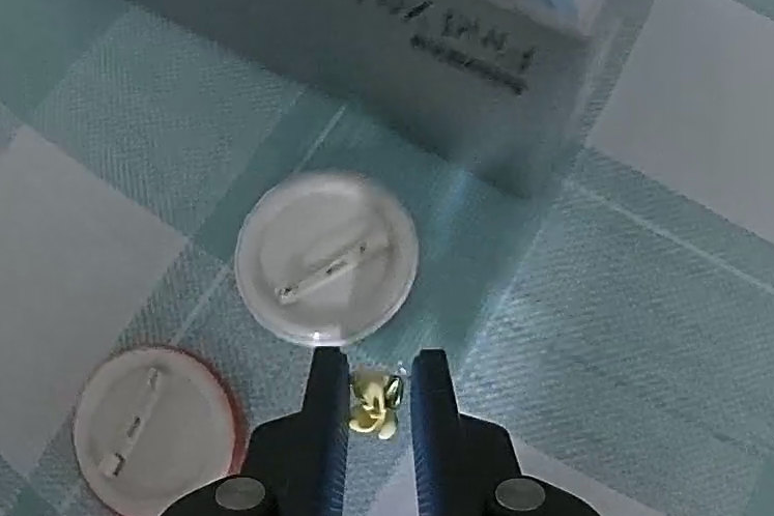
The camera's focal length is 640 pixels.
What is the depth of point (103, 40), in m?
0.181
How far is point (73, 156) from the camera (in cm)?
16.4
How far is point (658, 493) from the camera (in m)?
0.118
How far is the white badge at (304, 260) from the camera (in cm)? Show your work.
Actual size ≈ 4.3 cm
Opposite edges: (233, 260), (419, 260)
Apparent size = 419 − 233 = 186 px
Distance from the camera = focal length × actual size ÷ apparent size = 640 × 4.3 ÷ 186 = 14.8 cm
